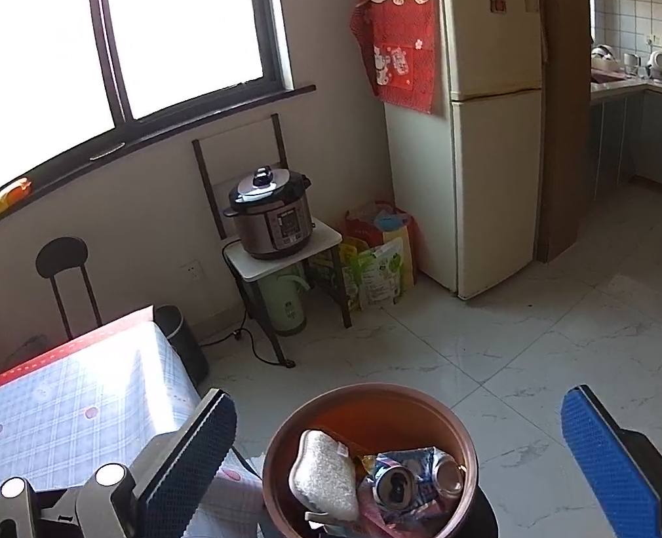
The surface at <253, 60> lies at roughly 5.2 ft from the camera.
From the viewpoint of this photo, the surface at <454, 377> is 4.5 ft away.
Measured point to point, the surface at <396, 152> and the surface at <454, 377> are 3.1 ft apart.
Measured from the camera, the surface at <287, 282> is 5.4 ft away.
